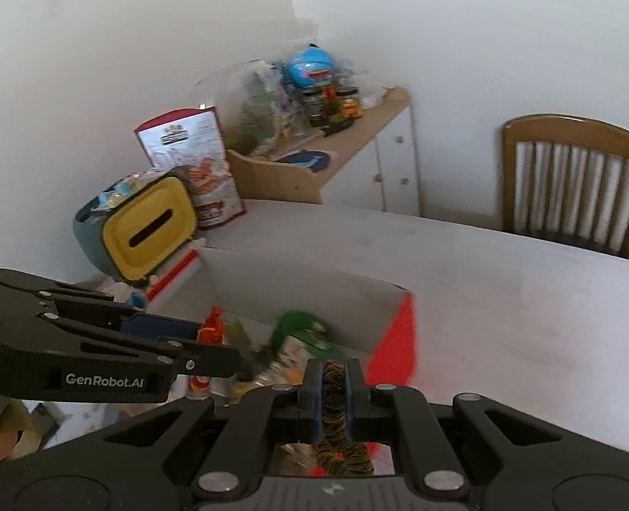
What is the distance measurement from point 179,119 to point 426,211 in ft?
3.045

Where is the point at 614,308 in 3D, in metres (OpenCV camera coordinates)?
(0.360, 0.059, 0.356)

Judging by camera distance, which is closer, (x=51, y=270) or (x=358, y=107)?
(x=51, y=270)

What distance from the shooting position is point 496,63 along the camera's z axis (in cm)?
87.3

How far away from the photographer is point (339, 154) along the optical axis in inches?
31.09

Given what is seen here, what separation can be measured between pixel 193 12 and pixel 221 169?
458 millimetres

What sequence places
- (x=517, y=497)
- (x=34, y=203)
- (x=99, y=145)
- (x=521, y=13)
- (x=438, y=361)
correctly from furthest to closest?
(x=521, y=13) → (x=99, y=145) → (x=34, y=203) → (x=438, y=361) → (x=517, y=497)

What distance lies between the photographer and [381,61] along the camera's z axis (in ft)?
3.427

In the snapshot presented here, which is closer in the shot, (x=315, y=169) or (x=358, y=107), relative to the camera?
(x=315, y=169)

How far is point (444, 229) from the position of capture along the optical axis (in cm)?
54.8

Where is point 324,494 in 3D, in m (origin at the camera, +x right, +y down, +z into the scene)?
(0.001, 0.037, 0.051)

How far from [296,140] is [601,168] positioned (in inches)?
31.76

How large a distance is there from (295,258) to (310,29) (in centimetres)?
86.7

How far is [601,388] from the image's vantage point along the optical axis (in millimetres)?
289

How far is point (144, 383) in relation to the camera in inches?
5.77

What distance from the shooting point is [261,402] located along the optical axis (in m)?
0.085

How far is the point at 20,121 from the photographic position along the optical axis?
1.608ft

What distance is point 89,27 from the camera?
549mm

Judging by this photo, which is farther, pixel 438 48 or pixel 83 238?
pixel 438 48

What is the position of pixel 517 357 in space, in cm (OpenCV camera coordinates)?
(21.0, 10.5, 35.1)

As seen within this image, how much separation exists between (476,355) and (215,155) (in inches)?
20.01

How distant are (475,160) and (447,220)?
251 millimetres

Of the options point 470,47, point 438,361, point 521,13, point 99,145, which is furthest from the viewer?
point 470,47
